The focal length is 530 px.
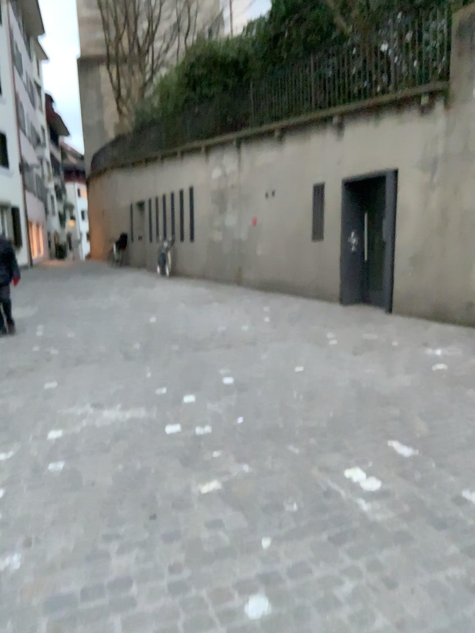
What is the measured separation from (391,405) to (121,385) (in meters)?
2.30

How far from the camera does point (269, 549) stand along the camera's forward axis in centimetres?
212

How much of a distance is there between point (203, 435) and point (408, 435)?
1274mm

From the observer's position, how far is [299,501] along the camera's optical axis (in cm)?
248

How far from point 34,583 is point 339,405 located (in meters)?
2.37

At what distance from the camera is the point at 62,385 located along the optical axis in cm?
477

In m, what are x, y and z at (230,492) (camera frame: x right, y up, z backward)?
(-0.03, -0.91, -2.63)

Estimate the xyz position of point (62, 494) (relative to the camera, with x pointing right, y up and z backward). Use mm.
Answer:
(-905, -959, -2738)

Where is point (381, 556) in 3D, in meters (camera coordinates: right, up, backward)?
(0.55, -0.95, -2.03)

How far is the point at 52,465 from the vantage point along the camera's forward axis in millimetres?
3129

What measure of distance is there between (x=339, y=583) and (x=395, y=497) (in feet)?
2.28

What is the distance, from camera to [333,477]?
8.87 ft

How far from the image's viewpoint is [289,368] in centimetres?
476

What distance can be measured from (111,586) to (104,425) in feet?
6.03

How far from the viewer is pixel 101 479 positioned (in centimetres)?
288

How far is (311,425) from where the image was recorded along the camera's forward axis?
11.3ft

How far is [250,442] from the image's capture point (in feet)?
10.6
